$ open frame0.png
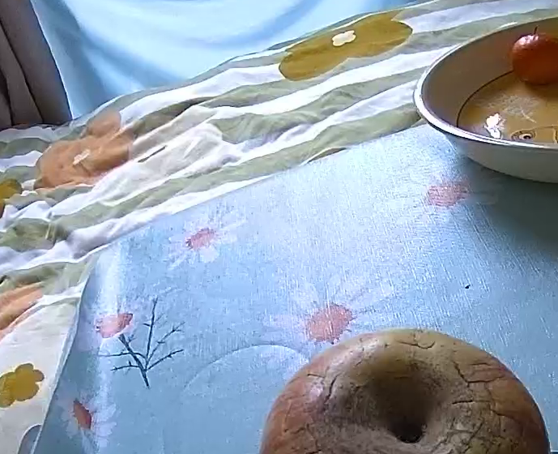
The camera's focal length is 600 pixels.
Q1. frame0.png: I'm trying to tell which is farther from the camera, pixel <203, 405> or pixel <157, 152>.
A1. Pixel <157, 152>.

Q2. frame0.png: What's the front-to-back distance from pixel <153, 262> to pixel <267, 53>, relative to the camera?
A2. ~35.7 in.

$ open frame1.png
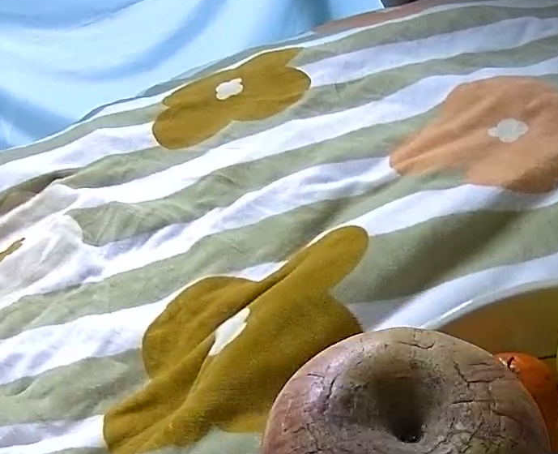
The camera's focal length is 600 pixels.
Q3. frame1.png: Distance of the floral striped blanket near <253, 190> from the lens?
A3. ~29.9 in.

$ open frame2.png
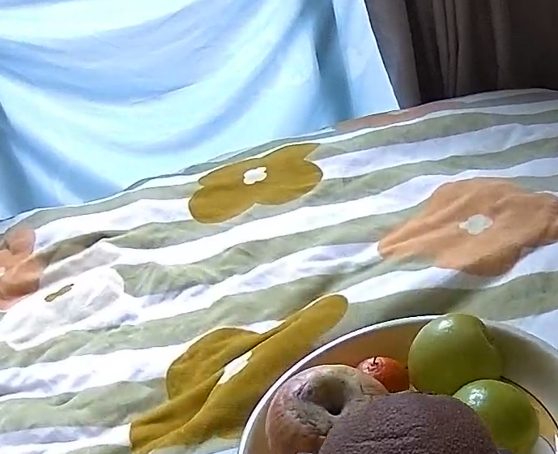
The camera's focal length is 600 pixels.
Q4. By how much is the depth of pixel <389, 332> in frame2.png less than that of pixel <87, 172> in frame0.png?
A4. 31.4 in.

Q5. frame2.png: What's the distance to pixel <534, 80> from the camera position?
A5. ~56.5 in.

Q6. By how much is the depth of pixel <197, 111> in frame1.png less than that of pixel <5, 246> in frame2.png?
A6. 12.0 in.

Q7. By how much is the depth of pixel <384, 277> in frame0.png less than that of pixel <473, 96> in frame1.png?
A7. 20.0 in.

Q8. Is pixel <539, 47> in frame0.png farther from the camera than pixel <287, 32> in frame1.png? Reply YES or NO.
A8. NO.

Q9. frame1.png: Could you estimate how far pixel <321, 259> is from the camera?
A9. ~22.7 in.

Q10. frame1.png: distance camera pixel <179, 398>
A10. ~20.9 in.

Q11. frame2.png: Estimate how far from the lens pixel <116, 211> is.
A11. ~47.5 in.

